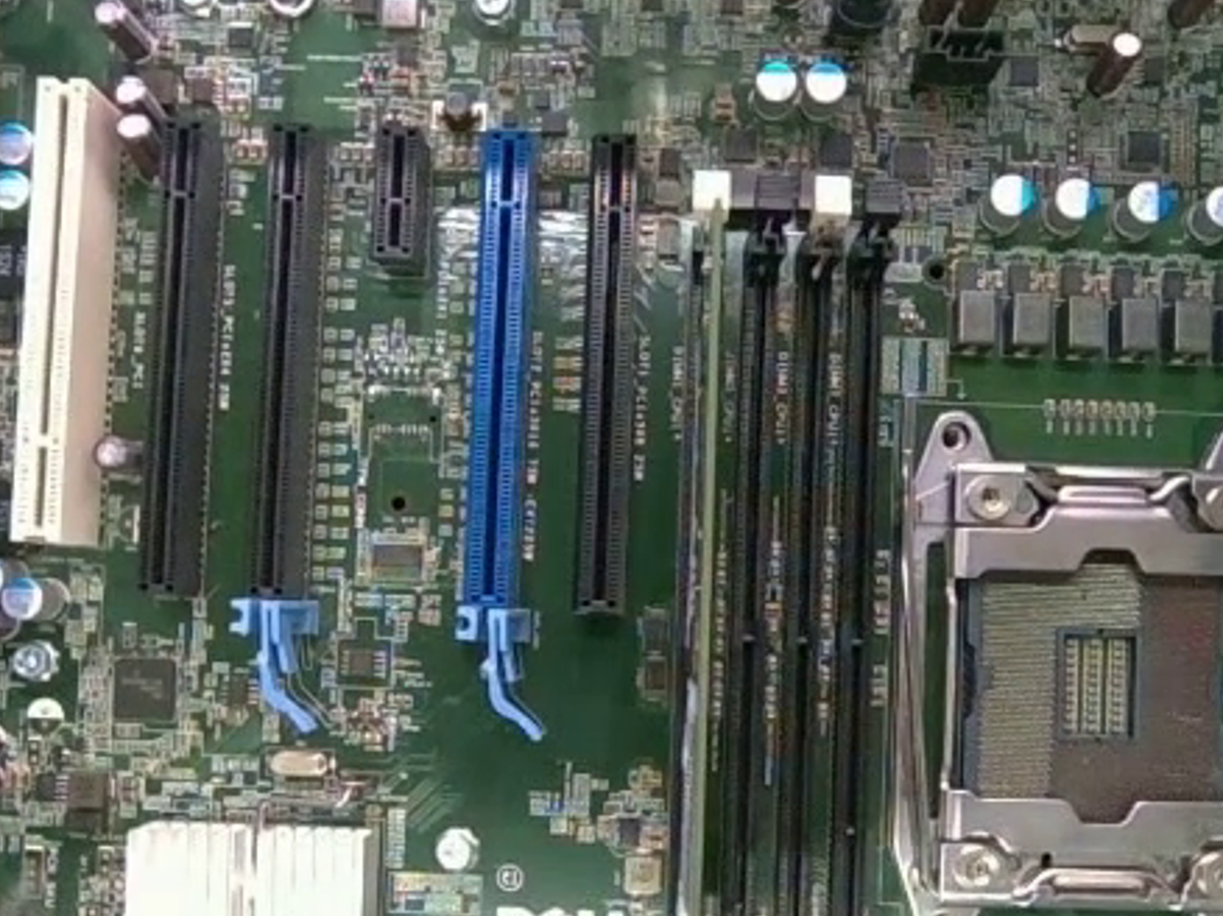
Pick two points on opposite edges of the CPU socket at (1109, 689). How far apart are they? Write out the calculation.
Physical size ≈ 8.3 cm
Opposite edges: (1103, 905), (1116, 467)
Apparent size = √((1116 − 1103)² + (905 − 467)²) = 438 px
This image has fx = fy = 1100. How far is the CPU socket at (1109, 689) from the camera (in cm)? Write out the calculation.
Depth = focal length × physical size ÷ apparent size = 1100 × 8.3 ÷ 438 = 20.8 cm
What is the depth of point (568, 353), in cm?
21.5
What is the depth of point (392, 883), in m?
0.210
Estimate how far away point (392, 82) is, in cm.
21.6
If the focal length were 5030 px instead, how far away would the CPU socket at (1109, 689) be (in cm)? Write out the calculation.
Depth = focal length × physical size ÷ apparent size = 5030 × 8.3 ÷ 438 = 95.3 cm
